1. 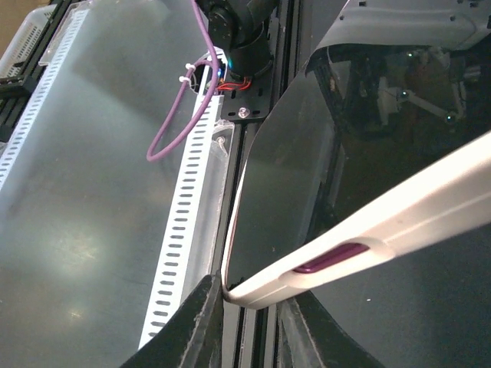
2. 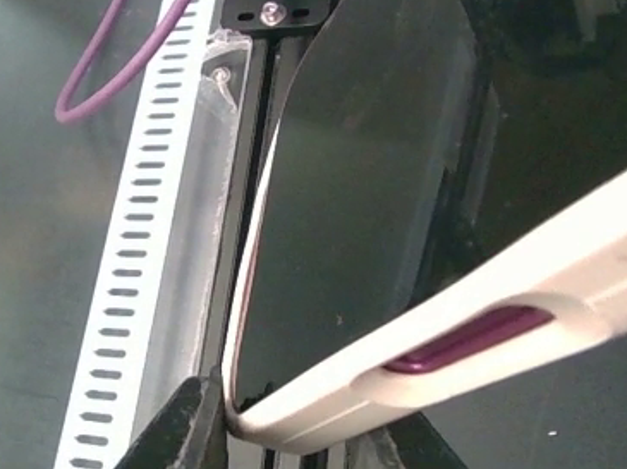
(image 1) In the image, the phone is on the right.
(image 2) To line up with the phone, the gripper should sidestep right.
